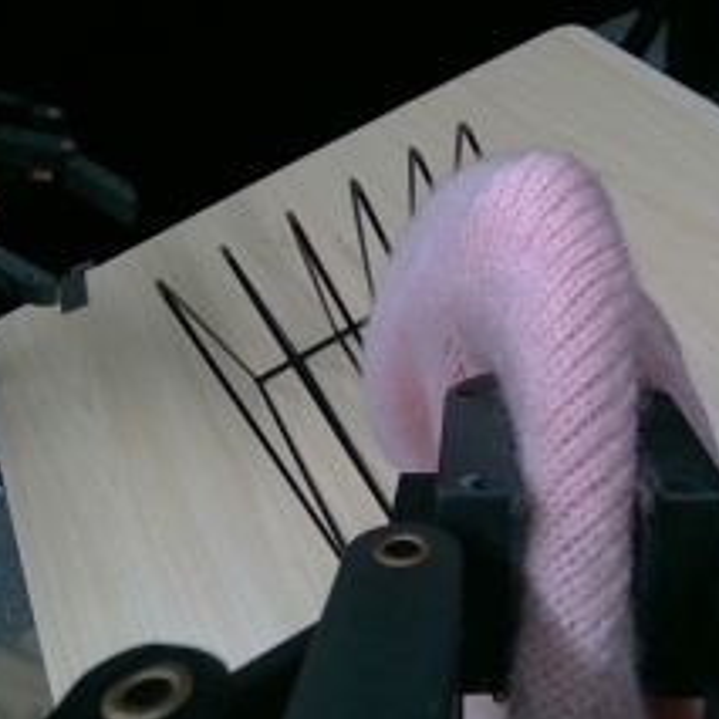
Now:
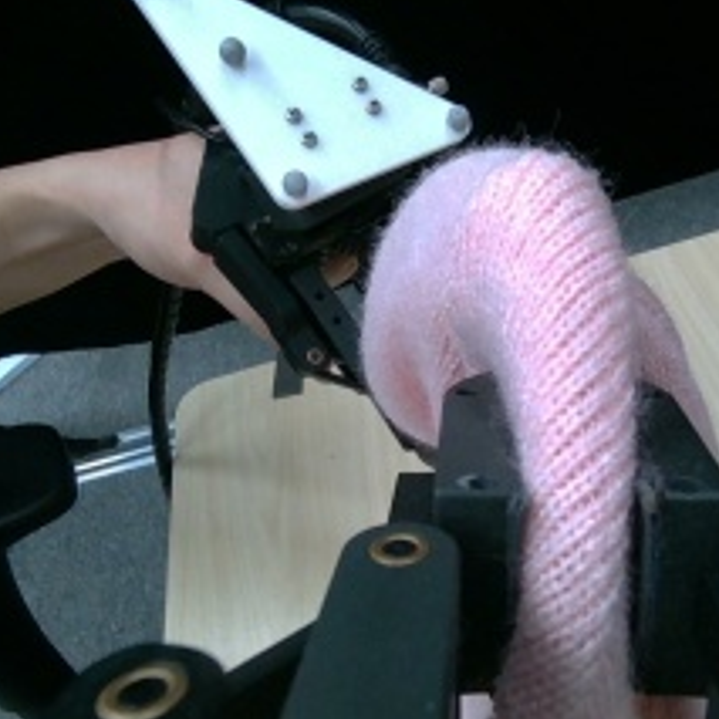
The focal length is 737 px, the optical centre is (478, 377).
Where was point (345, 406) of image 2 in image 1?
[129, 299]
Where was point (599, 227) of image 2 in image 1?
moved
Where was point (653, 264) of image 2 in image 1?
[365, 136]
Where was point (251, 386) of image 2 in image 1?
[40, 310]
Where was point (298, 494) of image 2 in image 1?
[103, 373]
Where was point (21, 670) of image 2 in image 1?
out of view
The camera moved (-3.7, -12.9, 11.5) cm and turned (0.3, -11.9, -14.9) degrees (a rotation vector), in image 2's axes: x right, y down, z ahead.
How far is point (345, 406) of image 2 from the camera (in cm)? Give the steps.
Same point in image 1: (129, 299)
Lens distortion: small
With the camera's turn undone = (129, 299) rotated by (-0.3, 11.9, 14.9) degrees = (329, 246)
Shift in y = 246 − 406 = -160 px
Pixels from centre = 246 − 377 = -131 px
Depth = (focal length × move down − pixels from centre × move ahead) / shift = (737 × (-12.9) − (-131) × 11.5) / (-160) = (-9507.3 − (-1506.5)) / (-160) = -8000.8 / (-160) = 50.0 cm
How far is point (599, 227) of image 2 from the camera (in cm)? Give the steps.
Same point in image 1: it moved, so can't triangulate
Estimated depth ≈ 8.7 cm
